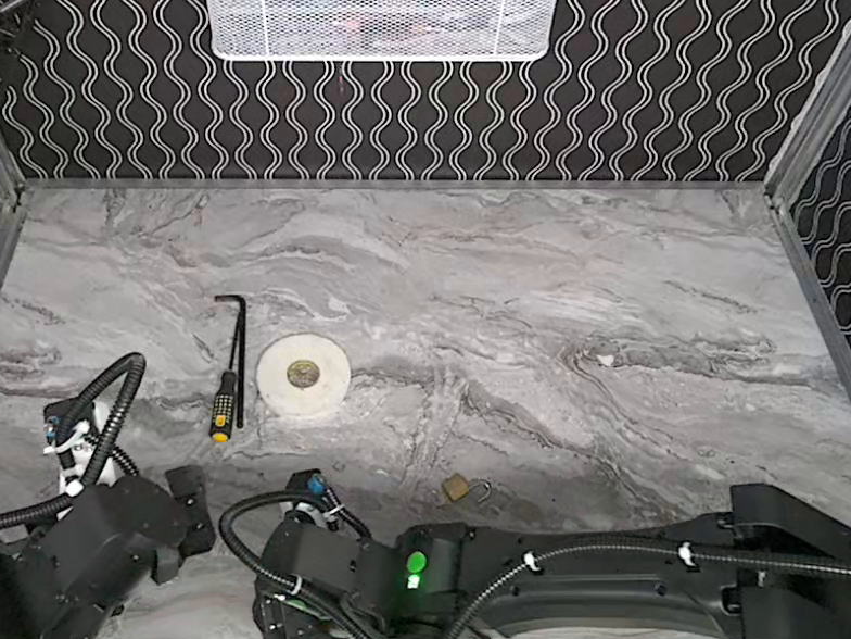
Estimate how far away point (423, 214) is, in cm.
119.3
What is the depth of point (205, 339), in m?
1.052
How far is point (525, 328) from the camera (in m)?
1.064
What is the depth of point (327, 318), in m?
1.074
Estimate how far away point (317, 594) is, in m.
0.584
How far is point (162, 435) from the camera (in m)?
0.965
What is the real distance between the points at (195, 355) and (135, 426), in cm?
11.7
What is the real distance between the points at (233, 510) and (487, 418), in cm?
42.8
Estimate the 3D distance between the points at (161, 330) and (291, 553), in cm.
52.7
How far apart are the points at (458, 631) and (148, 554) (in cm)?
20.5
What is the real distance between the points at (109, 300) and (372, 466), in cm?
43.0
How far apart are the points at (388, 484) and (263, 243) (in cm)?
39.3
